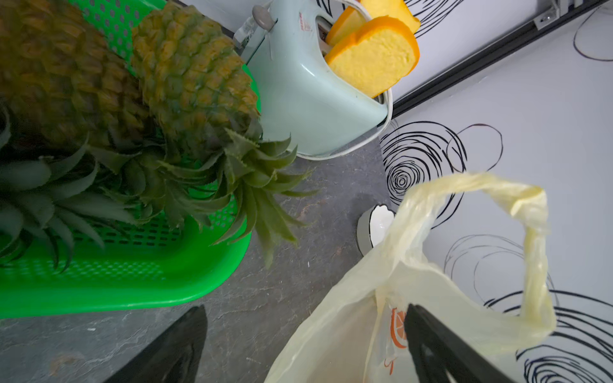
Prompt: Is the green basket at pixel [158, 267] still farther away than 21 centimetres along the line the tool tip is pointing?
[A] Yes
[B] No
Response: B

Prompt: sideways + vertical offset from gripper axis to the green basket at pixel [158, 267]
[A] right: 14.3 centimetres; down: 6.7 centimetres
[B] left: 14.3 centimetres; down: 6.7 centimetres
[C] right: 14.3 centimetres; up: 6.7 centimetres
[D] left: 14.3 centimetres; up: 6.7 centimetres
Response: B

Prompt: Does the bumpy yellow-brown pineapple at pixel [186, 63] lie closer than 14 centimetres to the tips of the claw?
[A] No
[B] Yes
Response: A

